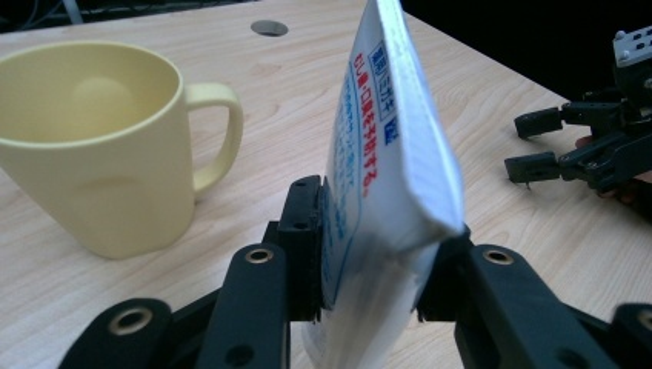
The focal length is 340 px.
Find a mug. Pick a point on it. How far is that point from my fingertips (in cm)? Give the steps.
Where the fingertips would meet: at (354, 206), depth: about 11.4 cm
Mug: at (99, 100), depth: about 19.8 cm
Ahead = object depth - fingertip depth = 19.8 - 11.4 = 8.4 cm
Right of the fingertips: about -14.6 cm
Down from the fingertips: about -5.8 cm
Distance = sqrt(ahead^2 + right^2 + down^2) = sqrt(8.4^2 + (-14.6)^2 + (-5.8)^2) = 17.8 cm
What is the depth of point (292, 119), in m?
0.32
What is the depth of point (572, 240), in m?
0.27
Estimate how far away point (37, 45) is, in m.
0.34
